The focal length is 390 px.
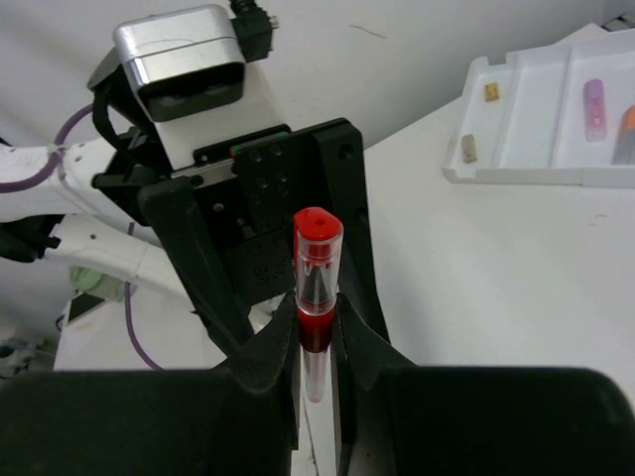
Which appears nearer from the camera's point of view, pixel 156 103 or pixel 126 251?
pixel 156 103

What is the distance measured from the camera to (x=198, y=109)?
0.17m

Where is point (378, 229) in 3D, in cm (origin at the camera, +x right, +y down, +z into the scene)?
(9.2, -2.3, 67.2)

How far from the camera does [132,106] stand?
8.30 inches

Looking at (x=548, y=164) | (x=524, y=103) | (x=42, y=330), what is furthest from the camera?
(x=42, y=330)

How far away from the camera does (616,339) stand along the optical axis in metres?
0.44

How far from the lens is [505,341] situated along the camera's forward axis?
0.49 m

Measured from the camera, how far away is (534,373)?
1.36 inches

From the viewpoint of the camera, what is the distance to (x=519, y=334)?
1.598 ft

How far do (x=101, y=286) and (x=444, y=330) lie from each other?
27.51 inches

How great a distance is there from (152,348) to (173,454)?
837 millimetres

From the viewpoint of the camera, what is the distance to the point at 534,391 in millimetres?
33

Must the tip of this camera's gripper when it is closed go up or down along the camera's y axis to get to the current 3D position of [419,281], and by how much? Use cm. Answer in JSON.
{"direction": "down", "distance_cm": 3.6}

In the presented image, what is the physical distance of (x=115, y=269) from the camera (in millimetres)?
477

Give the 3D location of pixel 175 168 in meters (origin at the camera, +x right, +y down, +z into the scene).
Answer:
(-0.070, -0.035, 0.183)

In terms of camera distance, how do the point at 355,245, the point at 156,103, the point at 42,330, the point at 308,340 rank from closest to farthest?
1. the point at 308,340
2. the point at 156,103
3. the point at 355,245
4. the point at 42,330

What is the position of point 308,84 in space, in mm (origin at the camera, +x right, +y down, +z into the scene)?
(-32, -304, 747)

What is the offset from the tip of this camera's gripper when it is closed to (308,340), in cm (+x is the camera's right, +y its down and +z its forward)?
(-0.2, 0.8, -2.9)

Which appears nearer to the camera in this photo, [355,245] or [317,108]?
[355,245]

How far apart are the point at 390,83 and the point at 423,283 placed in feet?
1.39

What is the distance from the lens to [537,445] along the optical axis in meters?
0.03

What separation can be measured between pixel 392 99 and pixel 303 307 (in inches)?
30.48

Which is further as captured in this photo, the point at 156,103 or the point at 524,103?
the point at 524,103

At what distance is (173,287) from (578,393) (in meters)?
0.52

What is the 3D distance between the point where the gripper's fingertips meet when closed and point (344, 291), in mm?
54

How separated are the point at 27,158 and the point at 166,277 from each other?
20.3cm

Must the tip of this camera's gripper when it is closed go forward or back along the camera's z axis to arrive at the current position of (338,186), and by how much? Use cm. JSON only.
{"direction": "forward", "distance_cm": 3.6}
